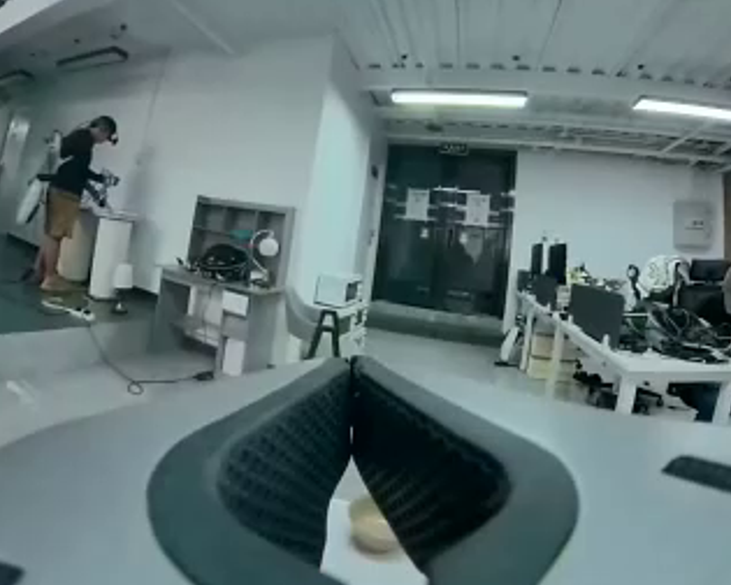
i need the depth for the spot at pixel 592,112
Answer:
It's 3.584 m away.
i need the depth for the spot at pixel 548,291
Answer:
It's 3.107 m away.
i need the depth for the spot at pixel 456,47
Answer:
It's 2.702 m away.
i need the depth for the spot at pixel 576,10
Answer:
It's 1.900 m away.
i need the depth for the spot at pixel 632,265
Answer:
It's 4.391 m away.
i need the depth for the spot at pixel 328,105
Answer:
It's 2.786 m away.
